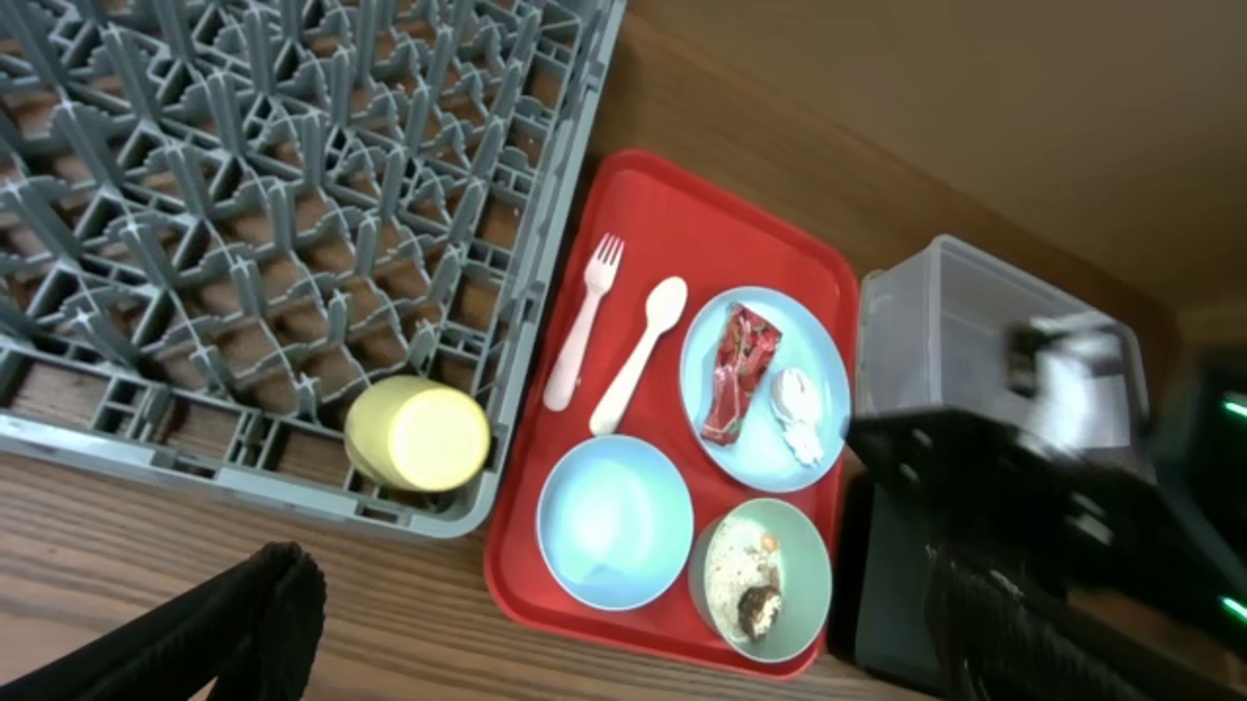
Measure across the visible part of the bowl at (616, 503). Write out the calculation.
True span ≈ 12.0 cm
Opposite edges: (614, 435), (614, 610)
Span in the image = 610 - 435 = 175 px
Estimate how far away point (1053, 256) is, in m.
0.83
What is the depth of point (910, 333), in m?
0.57
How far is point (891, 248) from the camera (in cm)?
69.9
